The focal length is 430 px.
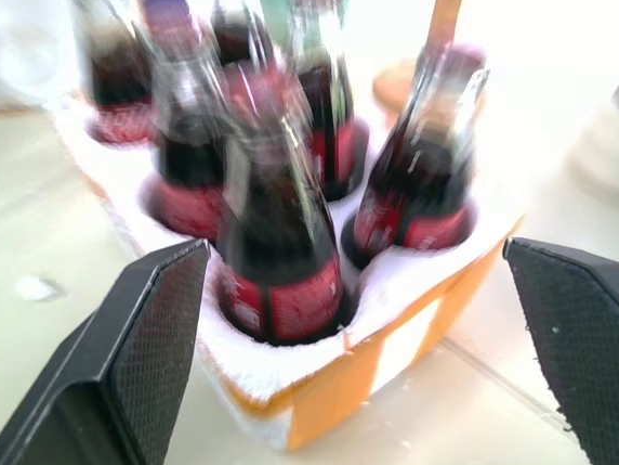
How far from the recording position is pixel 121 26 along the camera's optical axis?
222mm

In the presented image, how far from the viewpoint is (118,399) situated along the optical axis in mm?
58

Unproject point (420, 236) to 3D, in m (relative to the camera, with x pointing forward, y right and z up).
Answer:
(0.185, 0.047, -0.002)

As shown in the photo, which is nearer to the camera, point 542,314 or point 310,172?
point 542,314

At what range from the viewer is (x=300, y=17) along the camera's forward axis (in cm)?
20.2

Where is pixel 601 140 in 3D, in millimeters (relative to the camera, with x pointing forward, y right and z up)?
(372, 251, 79)

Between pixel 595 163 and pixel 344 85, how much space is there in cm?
28.5

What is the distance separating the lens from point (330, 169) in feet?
0.79

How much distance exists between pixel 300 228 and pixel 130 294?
0.272 feet

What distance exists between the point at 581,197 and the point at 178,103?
0.38 metres

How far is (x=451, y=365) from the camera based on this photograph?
0.27 meters

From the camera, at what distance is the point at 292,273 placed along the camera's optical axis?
0.485 ft

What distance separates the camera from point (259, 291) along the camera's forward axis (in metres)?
0.15

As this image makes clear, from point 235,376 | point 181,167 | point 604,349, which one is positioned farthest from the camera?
point 181,167

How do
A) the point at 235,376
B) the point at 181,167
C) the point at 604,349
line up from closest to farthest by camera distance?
the point at 604,349 < the point at 235,376 < the point at 181,167

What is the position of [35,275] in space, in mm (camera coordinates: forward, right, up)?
(304, -202, -32)

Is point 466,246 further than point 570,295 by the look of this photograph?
Yes

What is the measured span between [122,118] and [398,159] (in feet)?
0.53

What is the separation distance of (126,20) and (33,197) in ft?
0.72

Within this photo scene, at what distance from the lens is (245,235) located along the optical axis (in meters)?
0.15

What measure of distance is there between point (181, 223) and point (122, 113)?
88 mm

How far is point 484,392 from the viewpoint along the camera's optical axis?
25.7 centimetres

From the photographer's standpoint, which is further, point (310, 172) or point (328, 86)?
point (328, 86)
